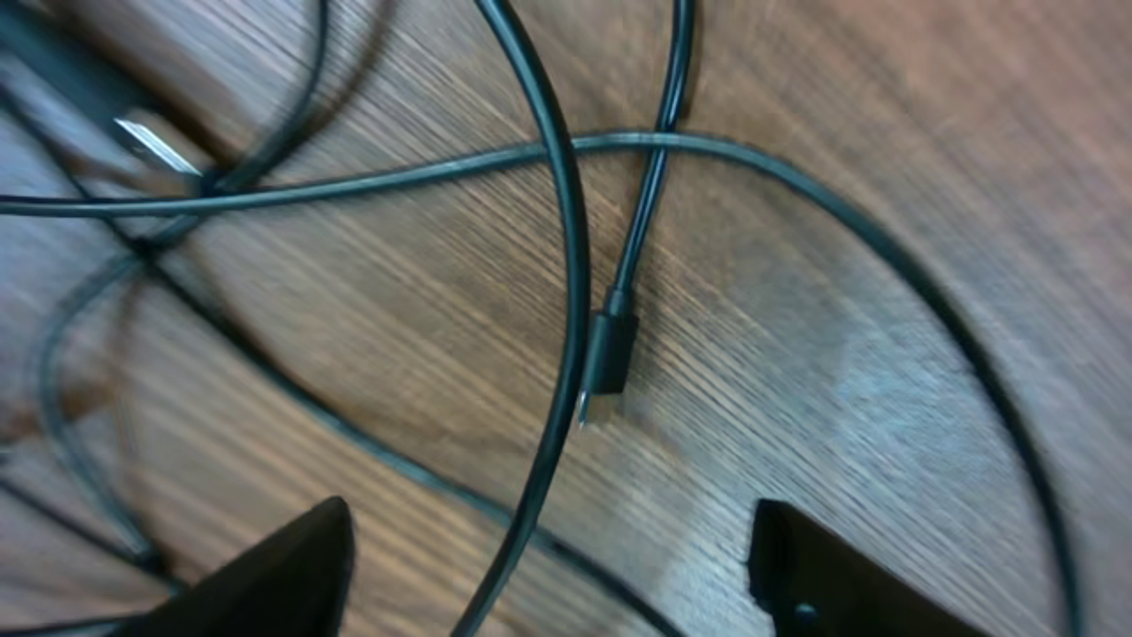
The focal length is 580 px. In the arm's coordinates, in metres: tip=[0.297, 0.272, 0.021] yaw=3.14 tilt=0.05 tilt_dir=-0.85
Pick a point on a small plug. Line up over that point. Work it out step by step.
Small plug: pixel (614, 321)
Where the gripper would land: (565, 421)
Gap right in the image: about 0.009 m
Gap up in the image: about 0.026 m
Image right, in the arm's axes = (cos(yaw), sin(yaw)) = (cos(3.14), sin(3.14)) = (-1.000, 0.002)
Image up, in the arm's axes = (-sin(yaw), cos(yaw)) = (-0.002, -1.000)
Move = gap right * image right + gap up * image up = 0.009 * (-1.000, 0.002) + 0.026 * (-0.002, -1.000) = (-0.009, -0.026) m
New position = tip + move = (0.297, 0.272) + (-0.009, -0.026) = (0.288, 0.246) m
Distance to move = sqrt((-0.009)^2 + (-0.026)^2) = 0.028 m
Lined up to begin with (within 0.02 m)? 0.028 >= 0.02, so no
